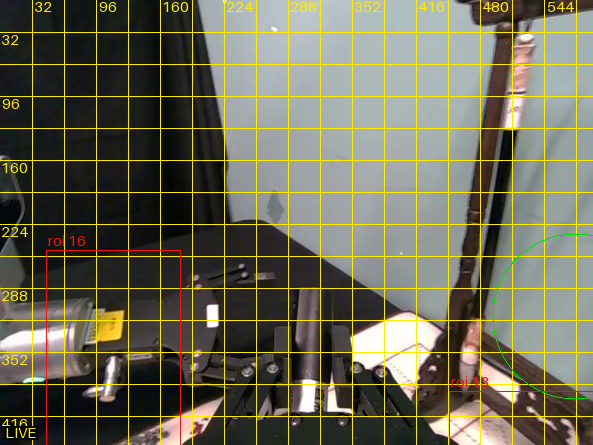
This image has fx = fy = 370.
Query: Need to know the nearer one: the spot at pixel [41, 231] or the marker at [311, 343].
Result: the marker at [311, 343]
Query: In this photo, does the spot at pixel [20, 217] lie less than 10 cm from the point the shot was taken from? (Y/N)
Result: N
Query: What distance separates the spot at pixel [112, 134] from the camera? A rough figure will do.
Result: 77 cm
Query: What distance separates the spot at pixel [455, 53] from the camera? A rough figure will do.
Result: 35 cm
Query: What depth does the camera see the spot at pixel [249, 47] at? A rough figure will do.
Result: 67 cm
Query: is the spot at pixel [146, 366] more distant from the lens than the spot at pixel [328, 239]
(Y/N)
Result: N
